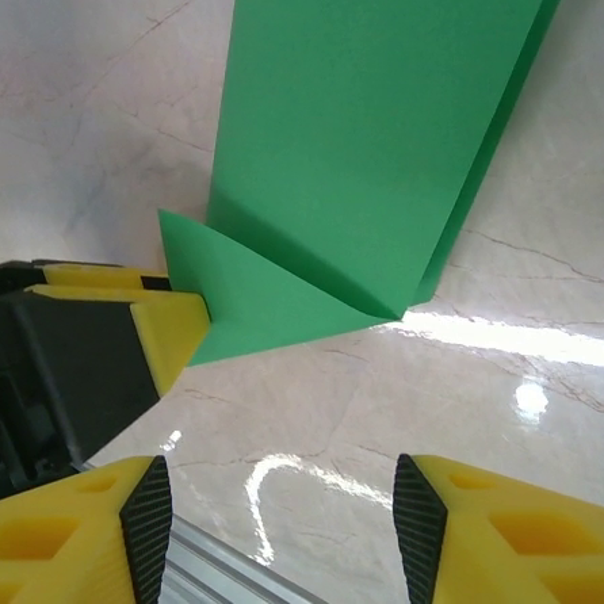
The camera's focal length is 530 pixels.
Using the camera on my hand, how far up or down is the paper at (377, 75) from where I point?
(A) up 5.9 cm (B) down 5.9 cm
A

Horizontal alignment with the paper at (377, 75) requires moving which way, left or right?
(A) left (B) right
B

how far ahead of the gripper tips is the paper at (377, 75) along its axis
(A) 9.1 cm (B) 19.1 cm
A

